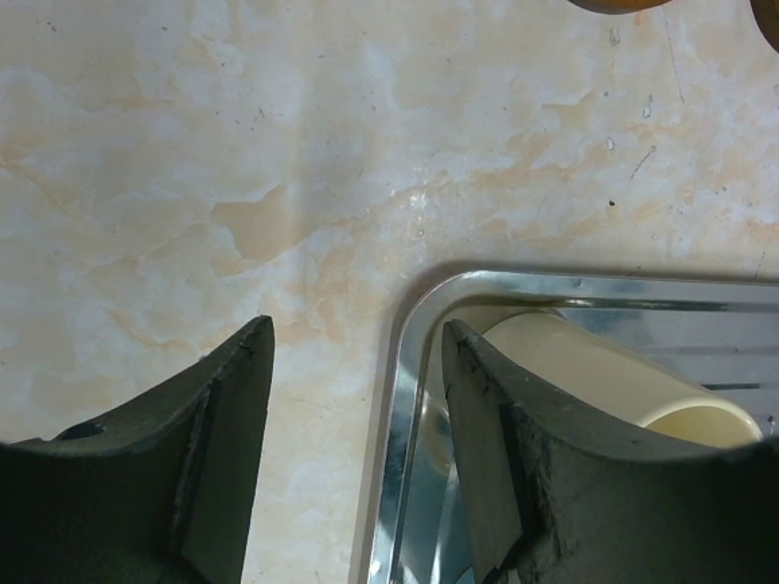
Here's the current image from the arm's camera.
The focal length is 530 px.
(1) Where does the tray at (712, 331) sit laterally compared with the fingertips?
Solution: 19.8 cm to the right
(2) What is the depth gap between the gripper fingertips and the tray, along the approach direction only?
Solution: approximately 8.0 cm
